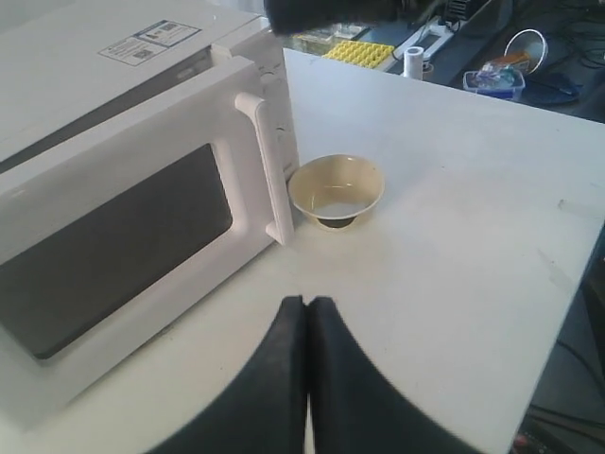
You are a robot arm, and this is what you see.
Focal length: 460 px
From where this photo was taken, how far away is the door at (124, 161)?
About 15.4 inches.
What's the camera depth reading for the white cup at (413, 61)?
About 82.3 inches.
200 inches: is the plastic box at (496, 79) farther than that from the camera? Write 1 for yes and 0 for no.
0
